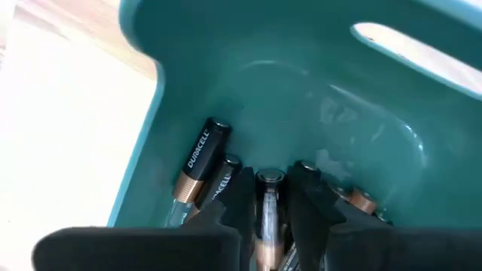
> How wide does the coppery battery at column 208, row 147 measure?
0.5 inches
